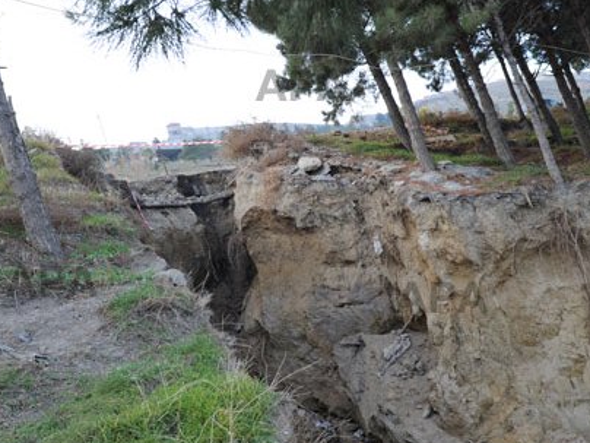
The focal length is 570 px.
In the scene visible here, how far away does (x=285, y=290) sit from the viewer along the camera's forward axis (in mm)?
12438

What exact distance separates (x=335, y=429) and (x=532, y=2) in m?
8.92

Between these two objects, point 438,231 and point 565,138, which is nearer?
point 438,231

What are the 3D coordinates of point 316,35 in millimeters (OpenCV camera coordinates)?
(229, -1927, 5970)

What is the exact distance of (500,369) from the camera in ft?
29.8

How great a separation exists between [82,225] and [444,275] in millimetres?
6019

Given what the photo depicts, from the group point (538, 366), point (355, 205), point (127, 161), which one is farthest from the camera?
point (127, 161)

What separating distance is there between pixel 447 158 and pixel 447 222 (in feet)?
11.3

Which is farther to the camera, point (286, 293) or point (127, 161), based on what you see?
point (127, 161)

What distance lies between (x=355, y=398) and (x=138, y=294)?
5439mm

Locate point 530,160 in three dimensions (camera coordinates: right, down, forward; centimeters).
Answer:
(543, -142, 1269)

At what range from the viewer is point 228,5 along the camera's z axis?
580cm

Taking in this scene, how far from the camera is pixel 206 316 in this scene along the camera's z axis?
650 cm

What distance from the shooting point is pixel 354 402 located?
35.4 ft

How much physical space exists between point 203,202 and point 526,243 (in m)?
8.33

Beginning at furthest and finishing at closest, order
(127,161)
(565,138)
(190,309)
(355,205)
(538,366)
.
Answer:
(127,161)
(565,138)
(355,205)
(538,366)
(190,309)

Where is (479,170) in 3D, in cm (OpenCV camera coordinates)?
(356, -99, 1073)

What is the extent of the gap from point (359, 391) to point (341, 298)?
2.00m

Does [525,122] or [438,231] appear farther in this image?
[525,122]

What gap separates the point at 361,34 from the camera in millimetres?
6921

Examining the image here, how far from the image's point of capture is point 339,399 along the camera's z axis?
11542 mm

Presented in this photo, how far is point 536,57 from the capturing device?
14014mm

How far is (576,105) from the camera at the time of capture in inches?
483
